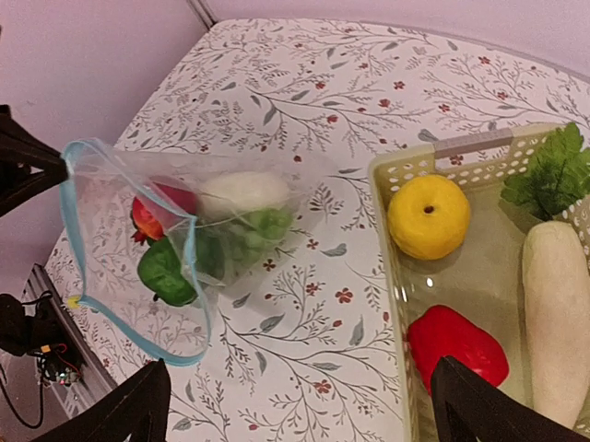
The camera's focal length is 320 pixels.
How far forward must the end effector still travel before its fingertips draw level with the white radish @ (556, 280)?
Answer: It's 0.093 meters.
How far forward must the end effector still travel before its fingertips draw level with the red pepper @ (441, 333)?
Answer: It's 0.094 meters.
what sideways move puts the gripper in line with the red pepper @ (441, 333)?
Answer: Roughly 0.111 meters to the right for the red pepper @ (441, 333).
Which way to the white radish @ (556, 280) from the tool tip, left or right?
Answer: Right, I think.
